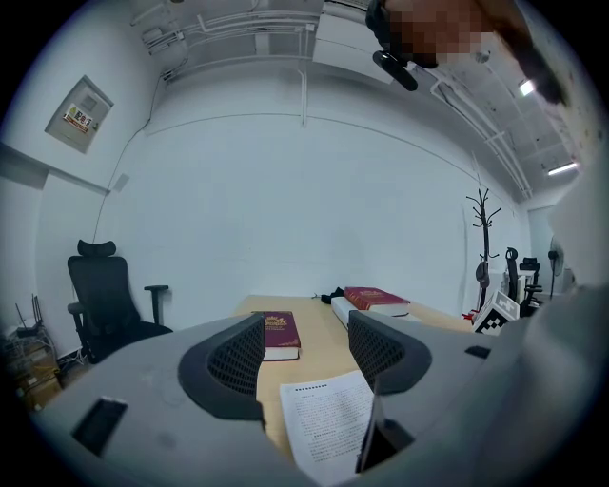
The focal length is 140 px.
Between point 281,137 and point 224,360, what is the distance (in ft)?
3.925

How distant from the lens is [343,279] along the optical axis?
90.0cm

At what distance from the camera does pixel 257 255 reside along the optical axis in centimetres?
84.2

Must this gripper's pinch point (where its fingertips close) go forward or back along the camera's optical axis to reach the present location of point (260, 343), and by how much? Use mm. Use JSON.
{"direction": "back", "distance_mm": 29}

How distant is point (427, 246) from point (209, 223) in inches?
64.98

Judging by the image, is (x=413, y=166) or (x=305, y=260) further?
(x=413, y=166)

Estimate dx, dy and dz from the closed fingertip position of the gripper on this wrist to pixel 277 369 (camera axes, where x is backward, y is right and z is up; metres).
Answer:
(-0.153, -0.077, -0.238)

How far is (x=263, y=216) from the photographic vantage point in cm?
85.8

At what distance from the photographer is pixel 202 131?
83.1 centimetres

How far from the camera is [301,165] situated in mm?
906

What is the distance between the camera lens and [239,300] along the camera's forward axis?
80.9 centimetres

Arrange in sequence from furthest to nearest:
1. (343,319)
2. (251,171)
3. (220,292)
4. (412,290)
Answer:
(412,290), (251,171), (220,292), (343,319)

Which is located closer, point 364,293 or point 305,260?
point 364,293

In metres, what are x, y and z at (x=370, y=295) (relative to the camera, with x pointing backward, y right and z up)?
(-0.548, 0.260, -0.217)

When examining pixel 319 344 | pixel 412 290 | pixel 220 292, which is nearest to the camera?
pixel 319 344

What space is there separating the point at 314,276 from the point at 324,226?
0.317 metres

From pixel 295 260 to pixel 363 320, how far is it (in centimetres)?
80.0

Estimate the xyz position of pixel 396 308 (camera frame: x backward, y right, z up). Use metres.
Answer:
(-0.423, 0.304, -0.226)

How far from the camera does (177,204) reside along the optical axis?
786mm

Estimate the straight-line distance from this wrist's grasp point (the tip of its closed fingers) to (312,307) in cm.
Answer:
64.2

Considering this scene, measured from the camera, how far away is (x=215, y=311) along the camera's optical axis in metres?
0.784

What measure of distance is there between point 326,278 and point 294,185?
62.8cm

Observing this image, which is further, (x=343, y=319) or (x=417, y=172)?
(x=417, y=172)

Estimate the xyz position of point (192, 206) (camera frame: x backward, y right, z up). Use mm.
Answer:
(-802, -772, 243)

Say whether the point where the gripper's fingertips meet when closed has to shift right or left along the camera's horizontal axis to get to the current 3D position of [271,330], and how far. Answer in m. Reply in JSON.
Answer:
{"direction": "left", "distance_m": 0.111}

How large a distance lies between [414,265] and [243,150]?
1.544 meters

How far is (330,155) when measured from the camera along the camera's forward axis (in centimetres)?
93.8
